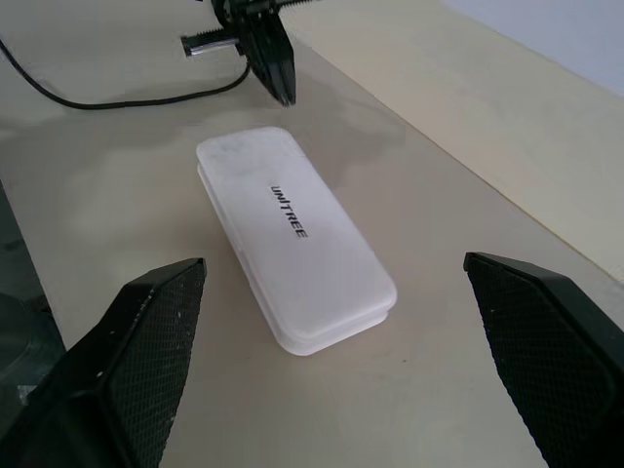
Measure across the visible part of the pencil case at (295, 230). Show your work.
Physical span ~ 8.5 cm
Endpoints: (237, 257), (343, 208)
Span in pixels = sqrt((343 - 237)**2 + (257 - 208)**2) = 117 px
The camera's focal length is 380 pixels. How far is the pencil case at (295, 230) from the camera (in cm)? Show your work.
Distance = focal length * physical span / span in pixels = 380 * 8.5 / 117 = 27.6 cm
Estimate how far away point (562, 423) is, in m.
0.065
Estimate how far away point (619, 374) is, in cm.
5.6
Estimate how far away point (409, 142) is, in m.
0.389
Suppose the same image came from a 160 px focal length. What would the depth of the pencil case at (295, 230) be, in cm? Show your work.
Distance = focal length * physical span / span in pixels = 160 * 8.5 / 117 = 11.6 cm
